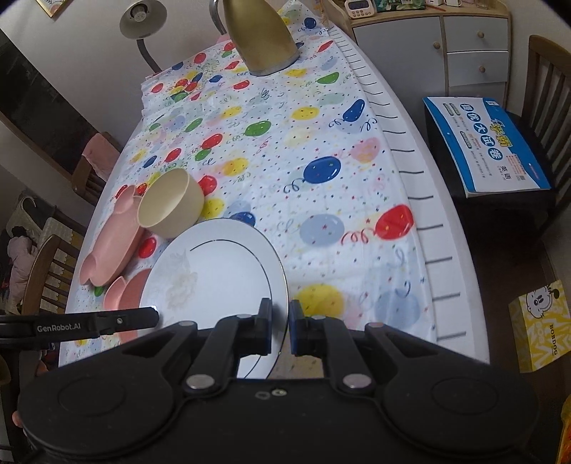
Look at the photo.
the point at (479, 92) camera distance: 634 millimeters
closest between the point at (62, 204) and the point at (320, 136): the point at (320, 136)
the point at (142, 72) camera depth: 871 millimeters
